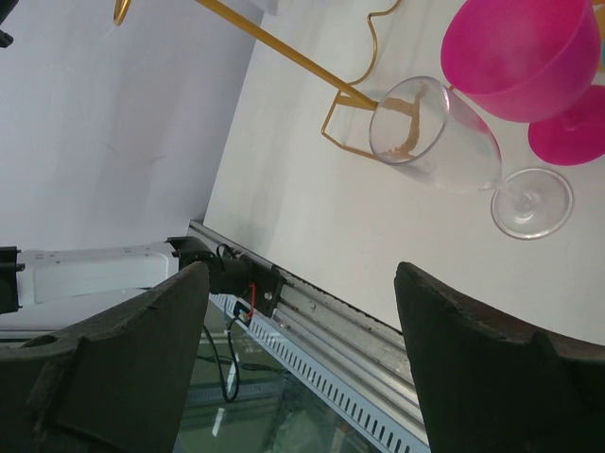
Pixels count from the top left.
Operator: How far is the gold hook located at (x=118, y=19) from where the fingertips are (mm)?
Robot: That's about 257 millimetres.
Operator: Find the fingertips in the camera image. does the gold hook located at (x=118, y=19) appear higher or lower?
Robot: The gold hook located at (x=118, y=19) is higher in the camera image.
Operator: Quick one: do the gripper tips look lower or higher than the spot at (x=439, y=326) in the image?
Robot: In the image, the gripper tips appear higher than the spot at (x=439, y=326).
